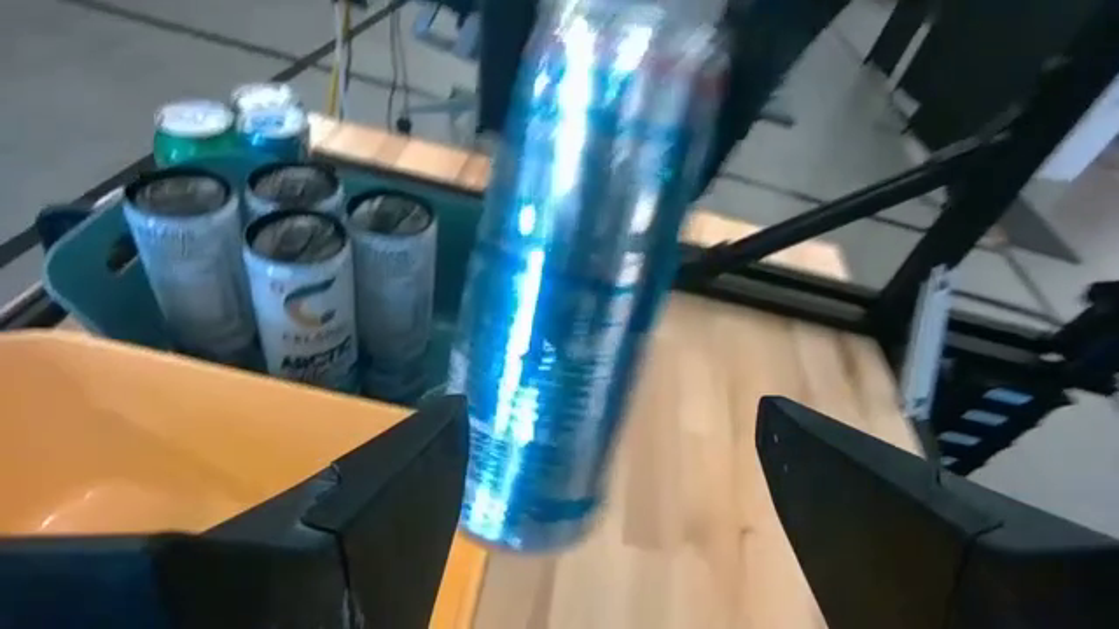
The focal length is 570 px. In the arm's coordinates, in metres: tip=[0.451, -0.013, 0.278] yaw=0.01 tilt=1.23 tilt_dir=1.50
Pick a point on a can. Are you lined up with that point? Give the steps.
Can: at (586, 261)
Going straight down, the gripper lands at: (560, 552)
Error right in the picture ≈ -0.009 m (measured parallel to the ground, though from here the point appears right of the landing spot)
Error up in the picture ≈ 0.031 m
Picture right, in the arm's axes = (cos(yaw), sin(yaw)) = (cos(0.01), sin(0.01)) = (1.000, 0.010)
Picture up, in the arm's axes = (-sin(yaw), cos(yaw)) = (-0.010, 1.000)
Move = error right · picture right + error up · picture up = -0.009 · (1.000, 0.010) + 0.031 · (-0.010, 1.000) = (-0.009, 0.031) m
New position = tip + move = (0.451, -0.013) + (-0.009, 0.031) = (0.442, 0.018) m
Distance to move = √((-0.009)² + 0.031²) = 0.032 m
Lined up (within 0.02 m)? 0.032 ≥ 0.02, so no
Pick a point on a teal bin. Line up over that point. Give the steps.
Teal bin: at (86, 261)
Going straight down, the gripper lands at: (560, 552)
Error right in the picture ≈ -0.272 m
Error up in the picture ≈ 0.211 m
Picture right, in the arm's axes = (cos(yaw), sin(yaw)) = (cos(0.01), sin(0.01)) = (1.000, 0.010)
Picture up, in the arm's axes = (-sin(yaw), cos(yaw)) = (-0.010, 1.000)
Move = error right · picture right + error up · picture up = -0.272 · (1.000, 0.010) + 0.211 · (-0.010, 1.000) = (-0.274, 0.208) m
New position = tip + move = (0.451, -0.013) + (-0.274, 0.208) = (0.177, 0.195) m
Distance to move = √((-0.274)² + 0.208²) = 0.344 m
Lined up already (within 0.02 m)? 0.344 ≥ 0.02, so no
